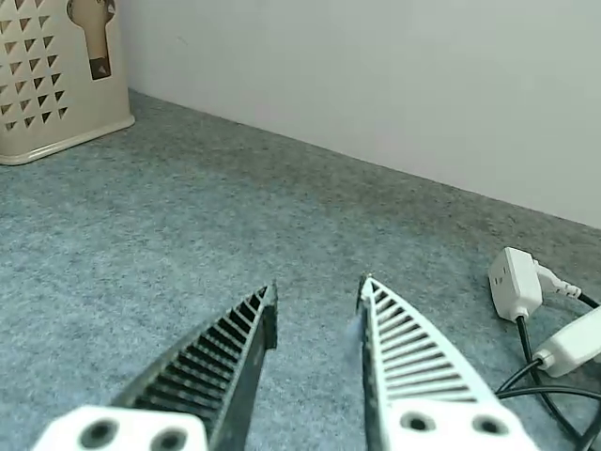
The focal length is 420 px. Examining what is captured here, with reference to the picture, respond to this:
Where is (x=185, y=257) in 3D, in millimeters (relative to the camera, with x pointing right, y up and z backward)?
(-88, -22, -320)

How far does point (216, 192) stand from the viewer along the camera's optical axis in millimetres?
401

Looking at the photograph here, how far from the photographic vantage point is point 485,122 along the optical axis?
433 millimetres

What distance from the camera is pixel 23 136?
1.251 feet

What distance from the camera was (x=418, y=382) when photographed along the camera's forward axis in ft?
0.29

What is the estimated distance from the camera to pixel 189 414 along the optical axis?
0.08 meters

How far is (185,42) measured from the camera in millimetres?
508

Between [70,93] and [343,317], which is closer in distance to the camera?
[343,317]

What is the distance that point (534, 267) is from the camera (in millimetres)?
304

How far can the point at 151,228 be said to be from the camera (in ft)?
1.13

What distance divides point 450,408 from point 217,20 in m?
0.50

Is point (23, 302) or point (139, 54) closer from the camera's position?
point (23, 302)

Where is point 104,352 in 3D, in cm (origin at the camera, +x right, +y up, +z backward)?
(-11.3, -7.1, -24.4)

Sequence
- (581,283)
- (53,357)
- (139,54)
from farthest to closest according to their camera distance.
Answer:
(139,54), (581,283), (53,357)

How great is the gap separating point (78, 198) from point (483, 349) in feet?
1.11

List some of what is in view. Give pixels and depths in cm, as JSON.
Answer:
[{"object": "pale basket", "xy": [56, 75], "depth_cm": 38.6}]

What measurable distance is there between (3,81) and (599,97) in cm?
51.7

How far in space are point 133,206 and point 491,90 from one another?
0.35 metres
